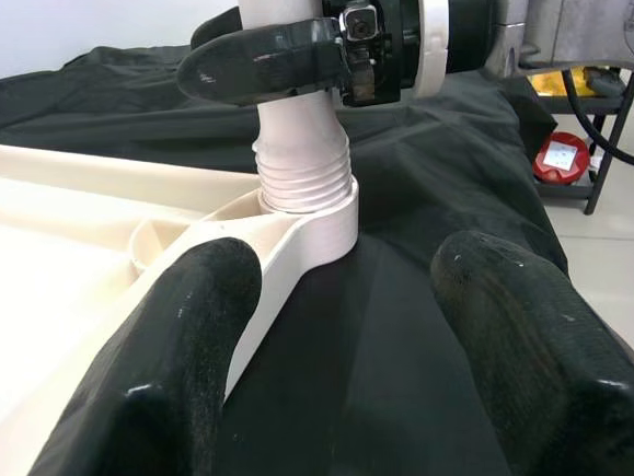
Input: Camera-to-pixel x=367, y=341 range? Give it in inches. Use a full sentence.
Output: The camera depth at pixel x=367, y=341 is 9.0 inches.
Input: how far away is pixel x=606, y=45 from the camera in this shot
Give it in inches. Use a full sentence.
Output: The estimated depth of pixel x=606, y=45 from the camera is 6.7 inches.
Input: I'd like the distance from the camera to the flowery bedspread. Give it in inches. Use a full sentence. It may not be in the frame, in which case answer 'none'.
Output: none
